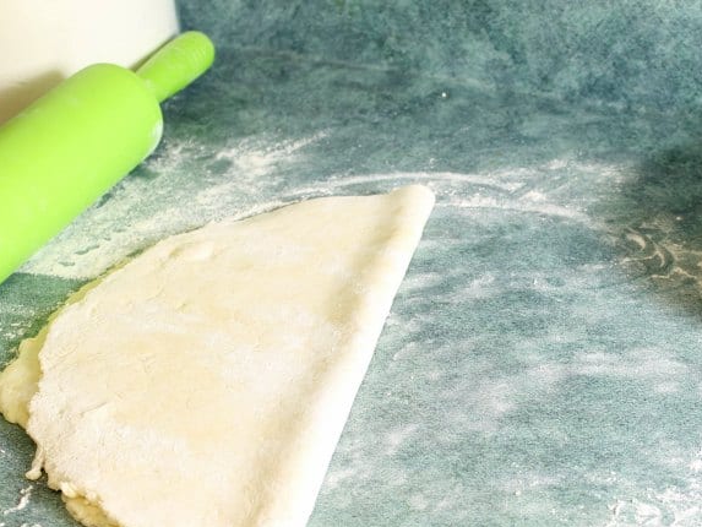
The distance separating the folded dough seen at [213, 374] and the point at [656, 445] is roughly 8.8 inches.
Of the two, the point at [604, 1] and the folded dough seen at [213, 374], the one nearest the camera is the folded dough seen at [213, 374].
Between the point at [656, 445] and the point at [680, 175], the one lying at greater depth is the point at [680, 175].
